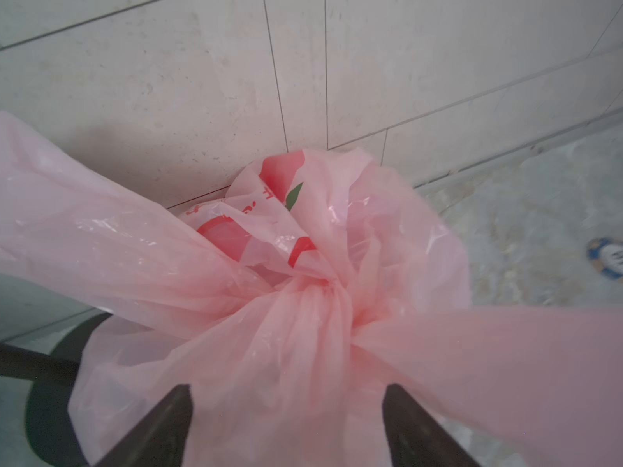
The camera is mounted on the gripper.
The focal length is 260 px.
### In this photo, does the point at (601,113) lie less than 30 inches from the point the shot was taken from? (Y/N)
Y

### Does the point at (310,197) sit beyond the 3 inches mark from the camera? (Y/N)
Y

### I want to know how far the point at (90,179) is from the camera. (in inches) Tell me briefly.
4.2 inches or so.

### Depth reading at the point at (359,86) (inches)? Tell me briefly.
Maybe 7.9 inches.

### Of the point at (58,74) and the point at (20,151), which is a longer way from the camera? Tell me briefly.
I think the point at (58,74).

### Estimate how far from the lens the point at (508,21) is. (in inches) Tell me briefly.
Roughly 8.2 inches from the viewpoint.

